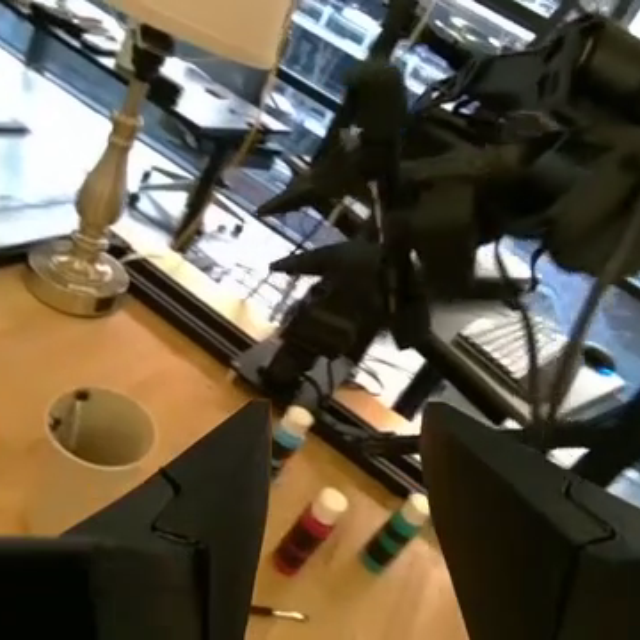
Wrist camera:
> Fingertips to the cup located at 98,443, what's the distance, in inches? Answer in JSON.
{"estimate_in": 16.4}
